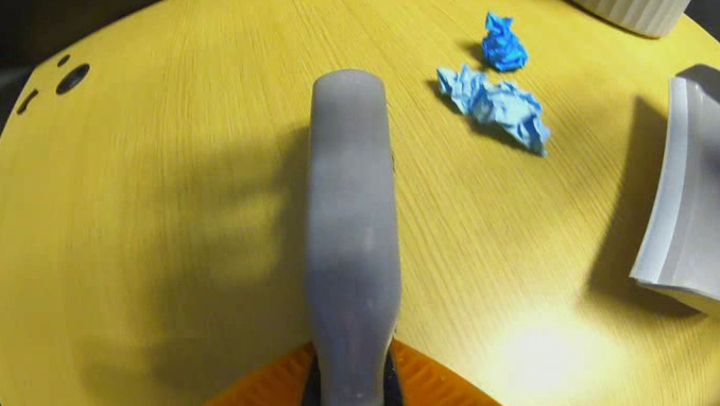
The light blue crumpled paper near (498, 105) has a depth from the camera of 196 millimetres.
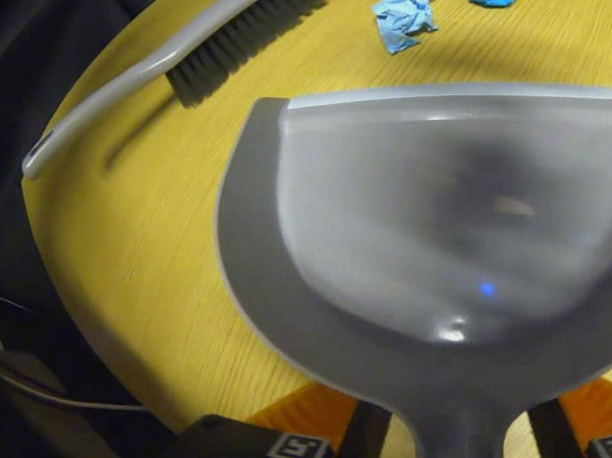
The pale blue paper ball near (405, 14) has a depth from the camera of 169 millimetres.
